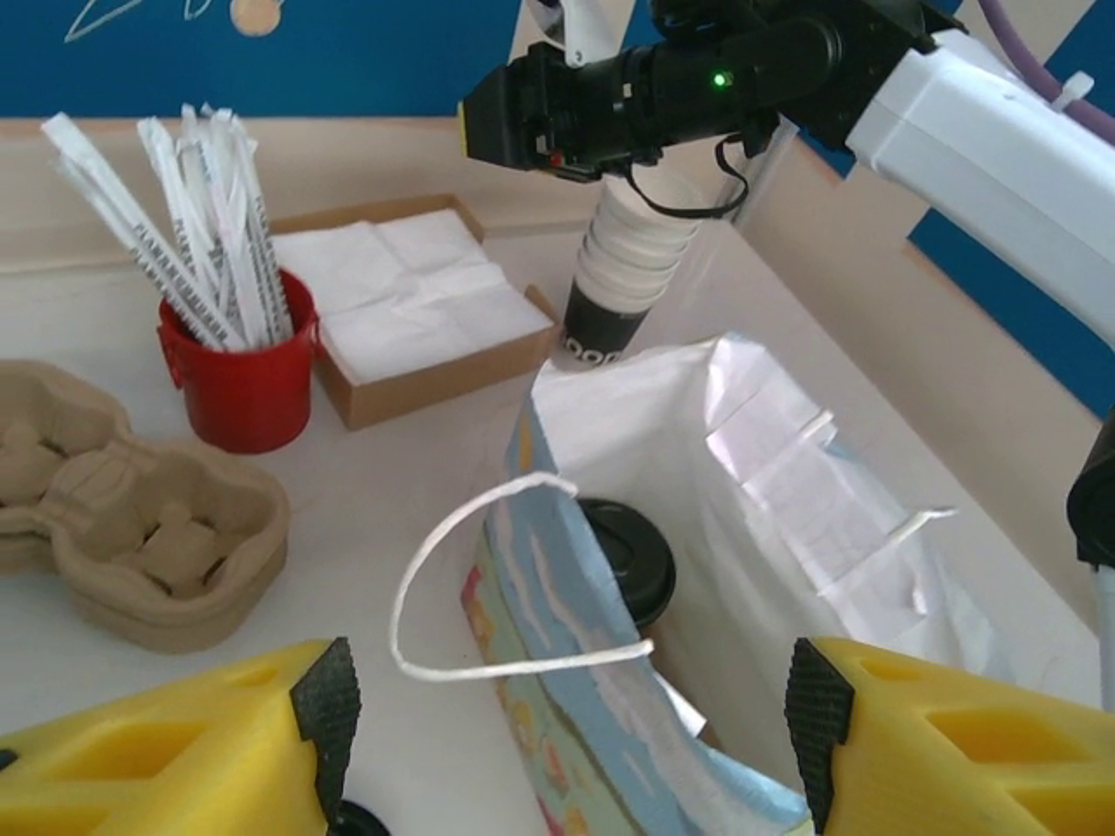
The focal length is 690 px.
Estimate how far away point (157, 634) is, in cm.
36.8
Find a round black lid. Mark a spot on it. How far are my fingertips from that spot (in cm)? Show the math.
Where the fingertips would meet: pixel (570, 671), depth ≈ 9.4 cm
Round black lid: pixel (636, 554), depth ≈ 40.2 cm
Ahead = object depth − fingertip depth = 40.2 − 9.4 = 30.8 cm
Right of the fingertips ≈ 4.4 cm
Down from the fingertips ≈ 4.6 cm
Distance = √(ahead² + right² + down²) = √(30.8² + 4.4² + 4.6²) = 31.5 cm
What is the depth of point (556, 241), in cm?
80.7
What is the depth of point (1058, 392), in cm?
68.0
